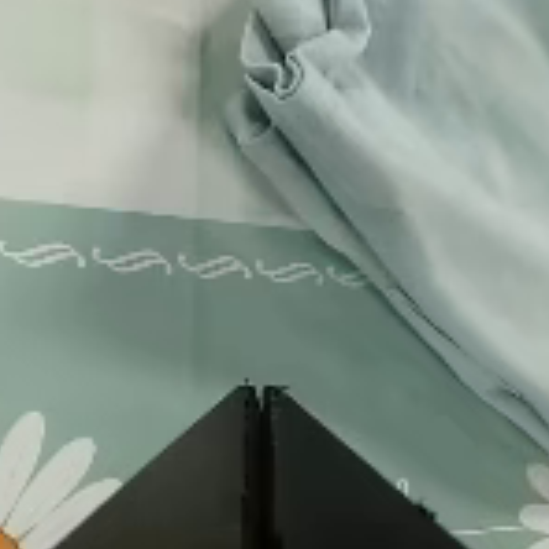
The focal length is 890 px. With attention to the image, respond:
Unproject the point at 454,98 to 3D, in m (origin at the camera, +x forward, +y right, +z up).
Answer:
(0.431, 0.087, 0.085)

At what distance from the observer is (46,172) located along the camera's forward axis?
1.075 feet

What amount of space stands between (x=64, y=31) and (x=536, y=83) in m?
0.247

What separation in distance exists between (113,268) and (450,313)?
0.164 metres

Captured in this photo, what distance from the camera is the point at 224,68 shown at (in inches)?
14.52

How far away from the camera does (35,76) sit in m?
0.328

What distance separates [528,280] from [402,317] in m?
0.071

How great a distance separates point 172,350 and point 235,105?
105mm

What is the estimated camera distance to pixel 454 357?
1.364ft

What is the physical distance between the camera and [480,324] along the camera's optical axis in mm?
418

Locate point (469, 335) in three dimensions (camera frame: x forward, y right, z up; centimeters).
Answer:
(41.8, 9.1, -2.9)

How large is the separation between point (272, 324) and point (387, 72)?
0.133 meters

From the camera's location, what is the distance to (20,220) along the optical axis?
32.1cm

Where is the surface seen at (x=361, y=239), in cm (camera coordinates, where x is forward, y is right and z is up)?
(39.6, 3.9, 1.6)

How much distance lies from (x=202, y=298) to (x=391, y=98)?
135mm

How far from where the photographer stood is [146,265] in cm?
34.4

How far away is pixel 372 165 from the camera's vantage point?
0.401 m

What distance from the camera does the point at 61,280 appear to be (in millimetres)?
327
